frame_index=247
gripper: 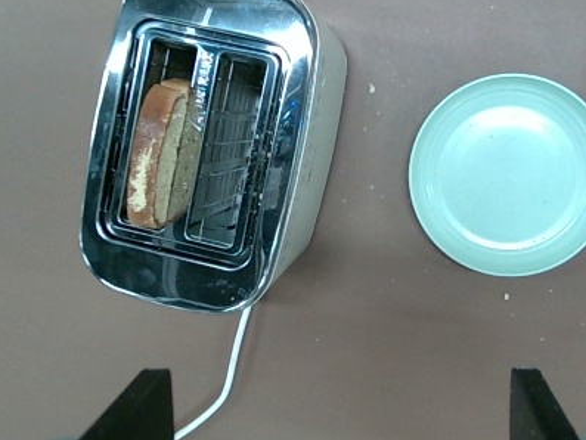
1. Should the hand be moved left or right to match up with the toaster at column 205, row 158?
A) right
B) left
B
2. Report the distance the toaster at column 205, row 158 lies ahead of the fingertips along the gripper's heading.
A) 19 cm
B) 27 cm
B
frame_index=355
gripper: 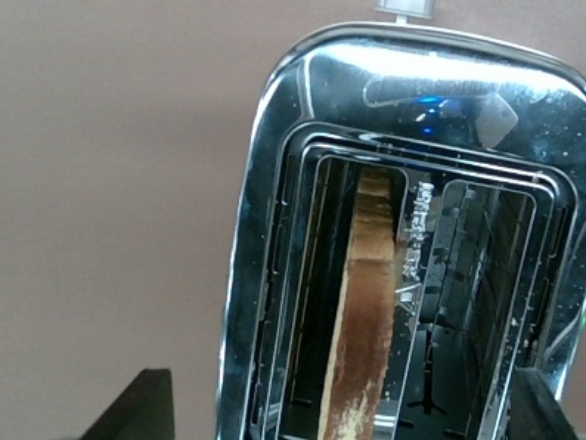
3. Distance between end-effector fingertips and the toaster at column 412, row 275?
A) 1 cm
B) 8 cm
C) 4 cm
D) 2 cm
B
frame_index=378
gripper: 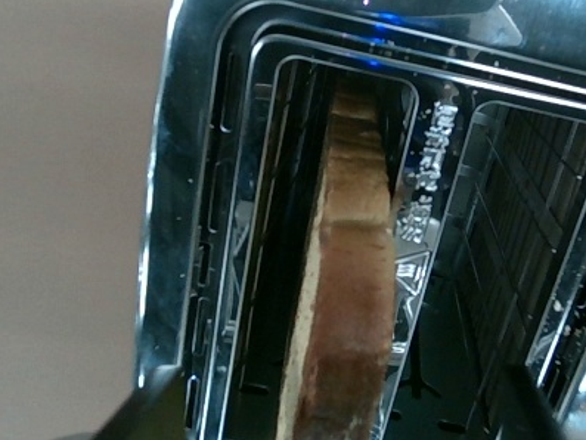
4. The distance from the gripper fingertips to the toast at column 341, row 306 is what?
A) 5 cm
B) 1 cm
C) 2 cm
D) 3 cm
A
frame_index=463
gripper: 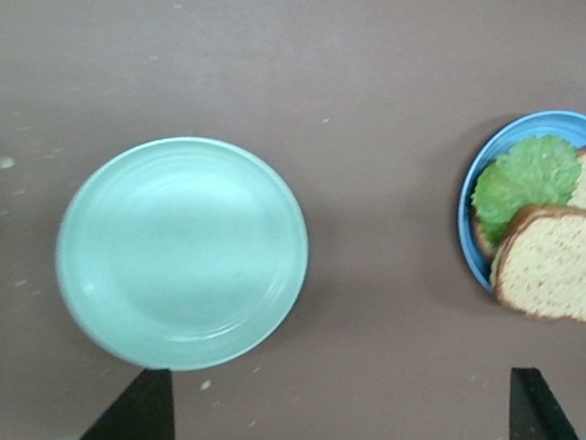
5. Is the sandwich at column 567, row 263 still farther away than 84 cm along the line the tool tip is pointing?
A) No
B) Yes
A
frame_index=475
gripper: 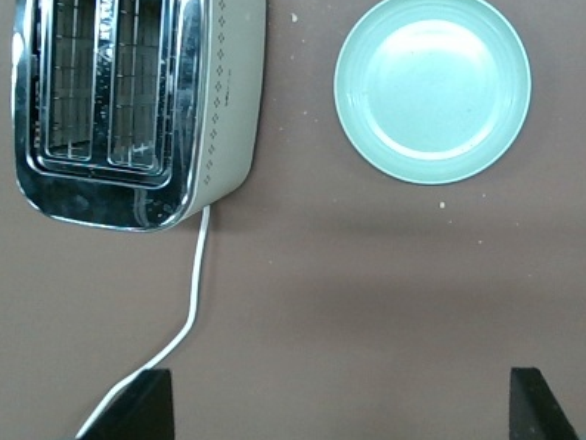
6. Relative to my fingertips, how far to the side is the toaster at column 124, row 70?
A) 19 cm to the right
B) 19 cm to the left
B
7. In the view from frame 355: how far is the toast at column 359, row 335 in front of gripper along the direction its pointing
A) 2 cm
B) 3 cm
B
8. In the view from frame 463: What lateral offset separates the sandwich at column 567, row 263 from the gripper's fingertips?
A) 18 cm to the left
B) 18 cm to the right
B
